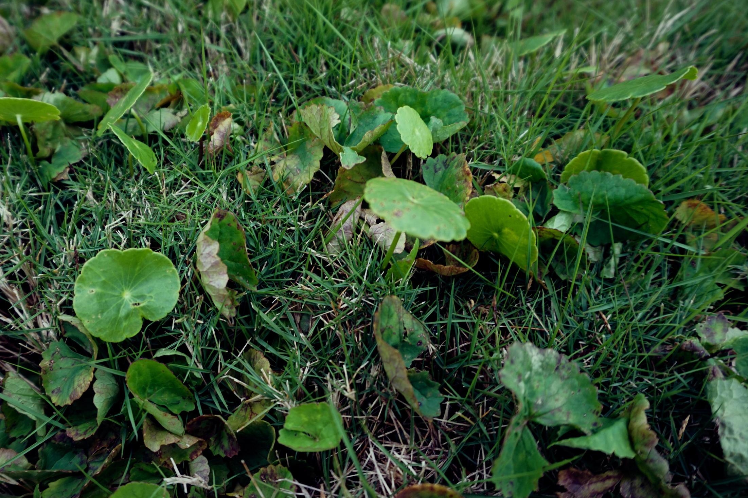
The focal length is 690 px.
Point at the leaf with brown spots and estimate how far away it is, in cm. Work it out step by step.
Location: (399, 345)
Endpoints: (390, 295), (418, 413)
Size in pixels = √((418 − 390)² + (413 − 295)²) = 121 px
Actual size ≈ 5.1 cm
Distance from the camera = focal length × actual size ÷ size in pixels = 690 × 5.1 ÷ 121 = 29.1 cm
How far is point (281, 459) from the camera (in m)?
0.29
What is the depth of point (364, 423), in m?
0.29
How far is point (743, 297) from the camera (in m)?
0.32
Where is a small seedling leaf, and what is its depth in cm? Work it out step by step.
Location: (312, 428)
Endpoints: (278, 433), (343, 422)
Size in pixels = √((343 − 278)² + (433 − 422)²) = 66 px
Actual size ≈ 2.7 cm
Distance from the camera = focal length × actual size ÷ size in pixels = 690 × 2.7 ÷ 66 = 28.2 cm
